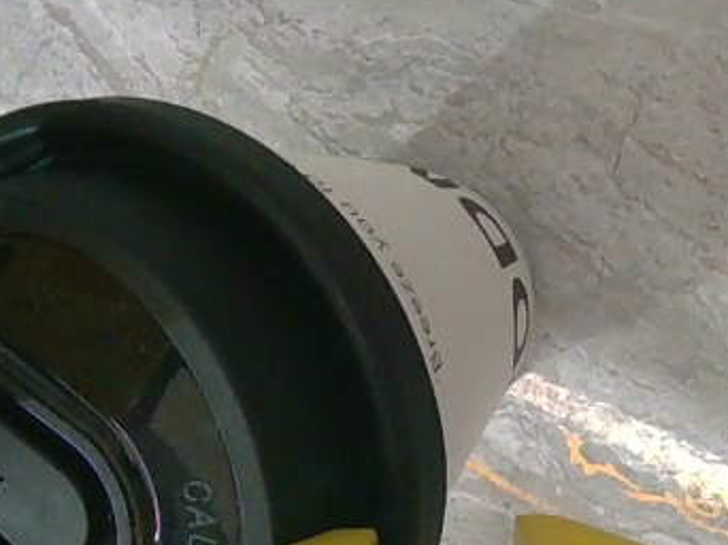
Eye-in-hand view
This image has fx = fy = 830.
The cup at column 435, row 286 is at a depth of 0.12 meters.
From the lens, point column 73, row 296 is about 0.10 meters away.
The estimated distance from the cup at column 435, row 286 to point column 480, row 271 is 0.03 meters.
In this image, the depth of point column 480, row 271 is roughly 0.15 meters.
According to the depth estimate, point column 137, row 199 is 0.10 meters from the camera.
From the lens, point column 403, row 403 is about 0.09 meters away.
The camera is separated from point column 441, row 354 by 0.11 meters.
